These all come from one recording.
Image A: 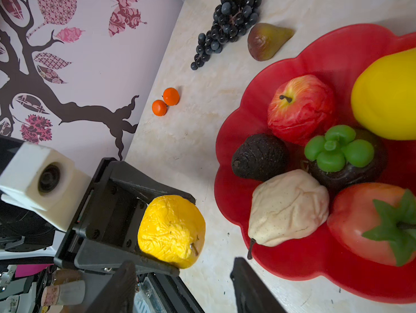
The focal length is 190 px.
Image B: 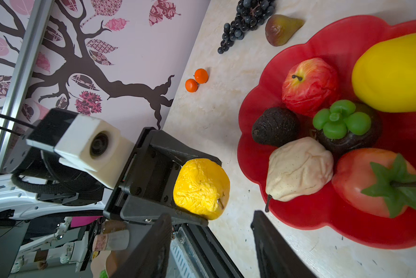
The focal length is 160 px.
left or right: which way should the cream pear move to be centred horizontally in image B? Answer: Left
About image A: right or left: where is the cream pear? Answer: Right
